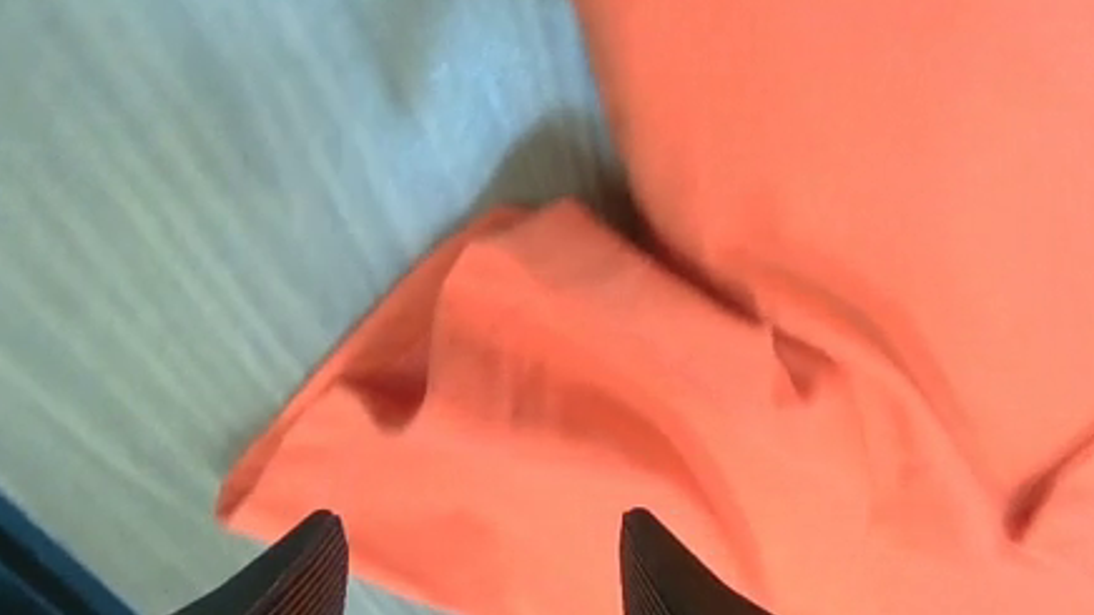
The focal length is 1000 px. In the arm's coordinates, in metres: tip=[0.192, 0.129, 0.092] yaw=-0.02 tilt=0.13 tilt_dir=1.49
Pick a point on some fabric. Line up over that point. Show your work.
Fabric: at (947, 362)
Where the gripper would land: (484, 293)
Gap right in the picture ≈ 0.102 m
Gap up in the picture ≈ -0.027 m
Picture right, in the arm's axes = (cos(yaw), sin(yaw)) = (cos(-0.02), sin(-0.02)) = (1.000, -0.020)
Picture up, in the arm's axes = (-sin(yaw), cos(yaw)) = (0.020, 1.000)
Move = gap right × picture right + gap up × picture up = 0.102 × (1.000, -0.020) + (-0.027) × (0.020, 1.000) = (0.101, -0.029) m
Target = tip + move = (0.192, 0.129) + (0.101, -0.029) = (0.293, 0.100) m
Length of the move = √(0.101² + (-0.029)²) = 0.105 m
Lined up before the move (within 0.02 m)? 0.105 ≥ 0.02, so no
